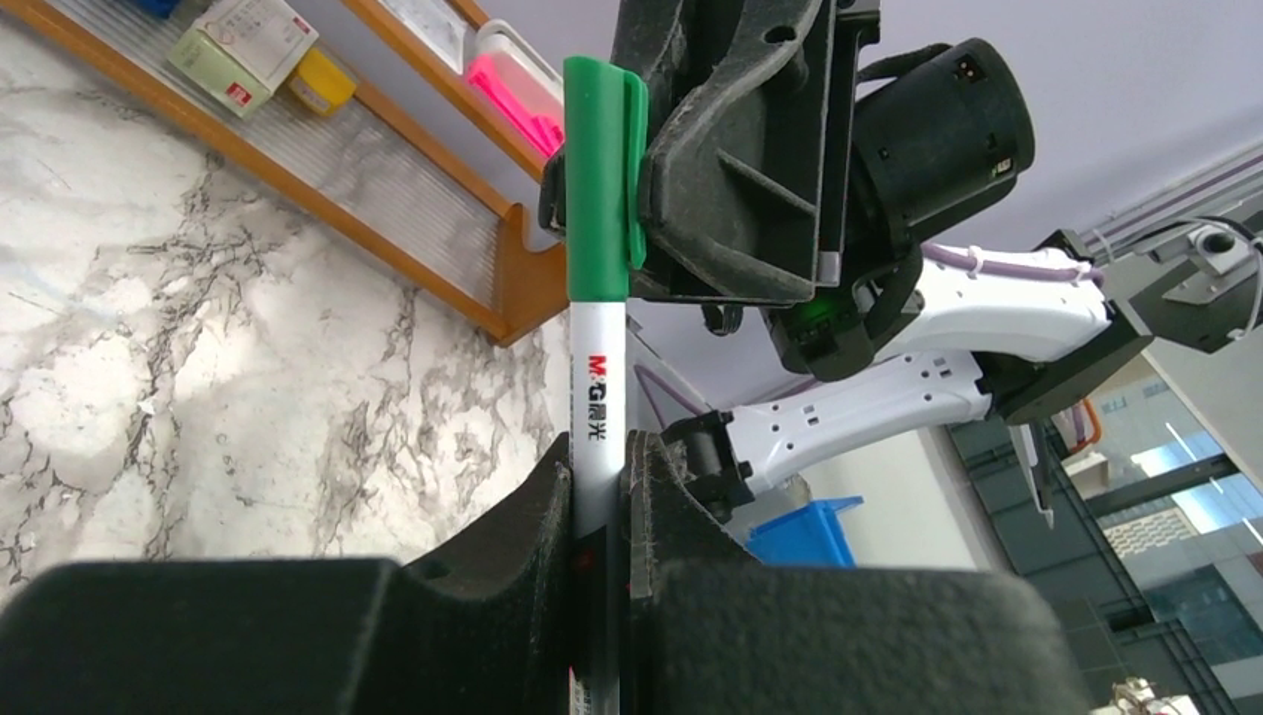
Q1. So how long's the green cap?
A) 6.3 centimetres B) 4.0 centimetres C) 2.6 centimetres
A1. B) 4.0 centimetres

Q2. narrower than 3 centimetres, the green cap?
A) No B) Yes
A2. B) Yes

